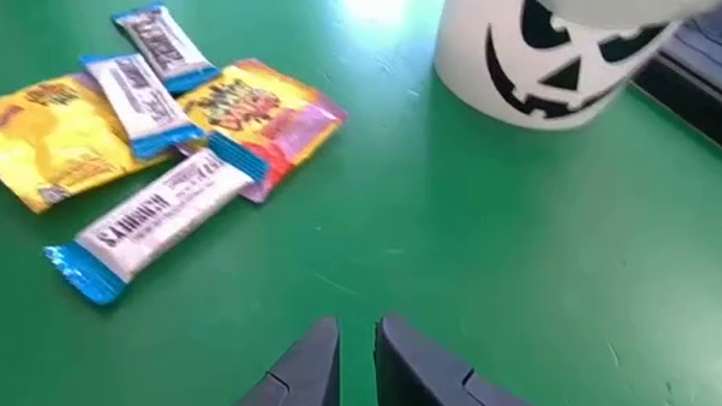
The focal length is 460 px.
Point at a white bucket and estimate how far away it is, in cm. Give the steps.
Position in the image: (548, 64)
Endpoints: (435, 50), (628, 78)
Size in pixels = √((628 - 435)² + (78 - 50)²) = 195 px
True size ≈ 10.5 cm
Depth = focal length · true size / size in pixels = 460 · 10.5 / 195 = 24.8 cm
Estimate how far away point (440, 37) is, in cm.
27.8
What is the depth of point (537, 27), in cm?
21.9
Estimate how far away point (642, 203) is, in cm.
24.1
